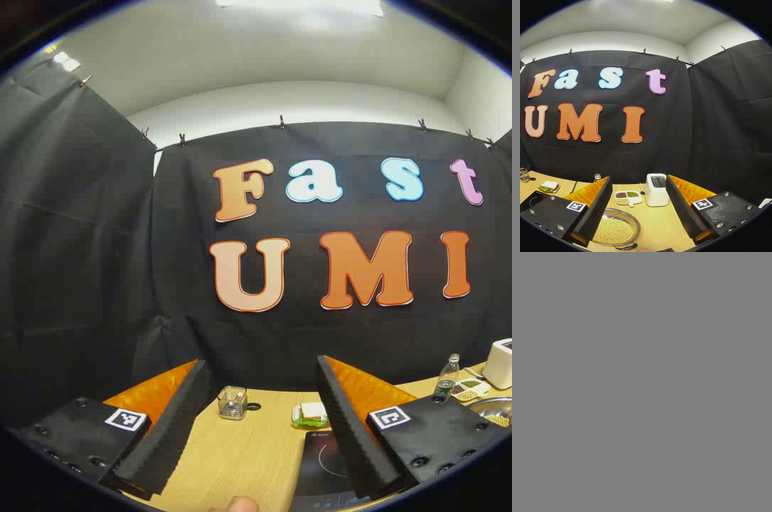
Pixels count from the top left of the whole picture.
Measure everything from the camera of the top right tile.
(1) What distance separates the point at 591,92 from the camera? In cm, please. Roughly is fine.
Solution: approx. 76 centimetres
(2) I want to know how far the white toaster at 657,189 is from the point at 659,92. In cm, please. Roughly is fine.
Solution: approx. 82 centimetres
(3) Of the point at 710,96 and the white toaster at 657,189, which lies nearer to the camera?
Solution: the white toaster at 657,189
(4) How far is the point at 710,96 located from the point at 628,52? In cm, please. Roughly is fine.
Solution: approx. 90 centimetres
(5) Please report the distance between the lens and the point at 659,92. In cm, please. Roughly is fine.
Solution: approx. 93 centimetres
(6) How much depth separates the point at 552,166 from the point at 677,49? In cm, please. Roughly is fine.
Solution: approx. 64 centimetres
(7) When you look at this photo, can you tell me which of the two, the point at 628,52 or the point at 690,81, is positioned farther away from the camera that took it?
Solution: the point at 690,81
